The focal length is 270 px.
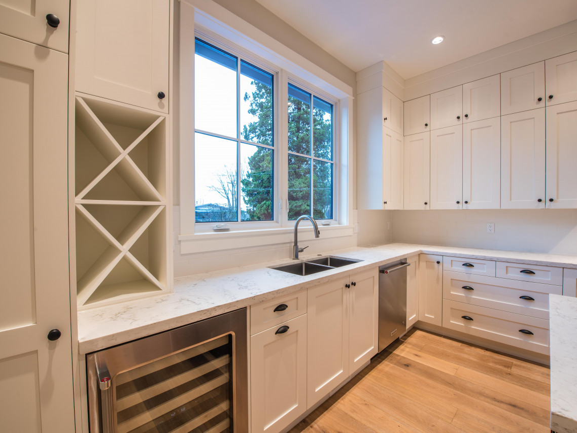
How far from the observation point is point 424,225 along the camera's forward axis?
3.32 m

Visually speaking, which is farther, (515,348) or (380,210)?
(380,210)

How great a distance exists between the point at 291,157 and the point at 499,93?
7.08 feet

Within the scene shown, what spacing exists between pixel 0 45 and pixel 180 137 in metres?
0.90

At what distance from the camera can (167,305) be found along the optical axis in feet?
3.79

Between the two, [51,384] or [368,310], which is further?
[368,310]

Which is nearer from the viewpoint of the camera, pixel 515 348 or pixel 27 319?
pixel 27 319

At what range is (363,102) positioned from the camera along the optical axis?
296cm

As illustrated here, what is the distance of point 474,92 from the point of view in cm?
268

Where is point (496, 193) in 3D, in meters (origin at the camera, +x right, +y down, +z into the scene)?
(2.07, -0.23, 2.57)

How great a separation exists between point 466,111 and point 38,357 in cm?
357

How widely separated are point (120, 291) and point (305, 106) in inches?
87.1

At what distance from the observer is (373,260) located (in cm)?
217

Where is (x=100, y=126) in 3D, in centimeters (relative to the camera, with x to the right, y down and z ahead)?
(-75, -36, 110)

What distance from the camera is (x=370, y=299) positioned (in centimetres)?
207

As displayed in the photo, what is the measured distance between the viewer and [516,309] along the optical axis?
87.8 inches

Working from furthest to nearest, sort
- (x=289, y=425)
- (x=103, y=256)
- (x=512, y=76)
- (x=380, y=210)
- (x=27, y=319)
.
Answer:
(x=380, y=210)
(x=512, y=76)
(x=289, y=425)
(x=103, y=256)
(x=27, y=319)

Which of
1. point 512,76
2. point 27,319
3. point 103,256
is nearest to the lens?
point 27,319

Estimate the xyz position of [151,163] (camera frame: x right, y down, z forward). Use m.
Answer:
(-0.72, -0.28, 1.44)

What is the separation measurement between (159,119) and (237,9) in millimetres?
1207

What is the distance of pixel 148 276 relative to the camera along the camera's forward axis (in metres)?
1.26

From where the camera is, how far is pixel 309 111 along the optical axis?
269cm

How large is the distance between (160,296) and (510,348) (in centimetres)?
292
